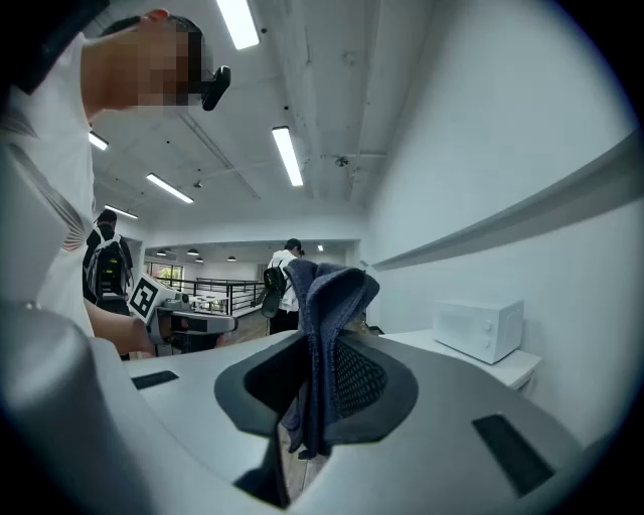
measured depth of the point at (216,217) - 3.860 m
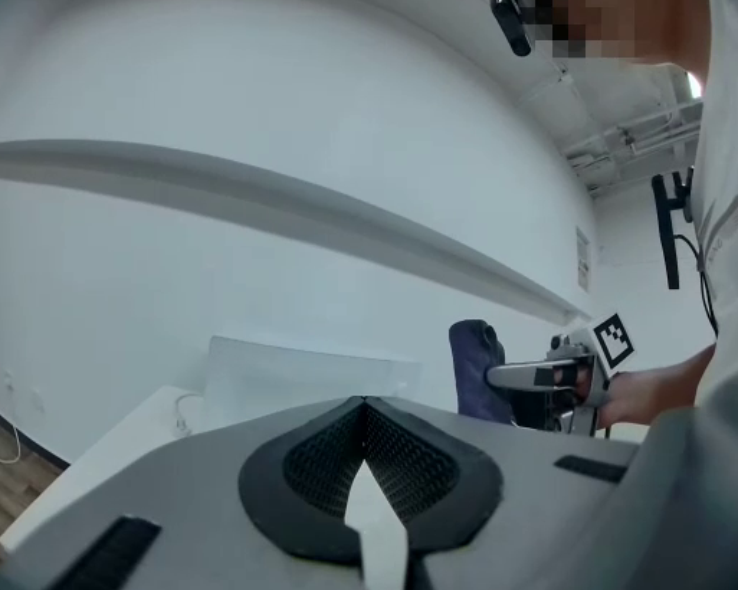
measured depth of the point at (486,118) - 1.055 m
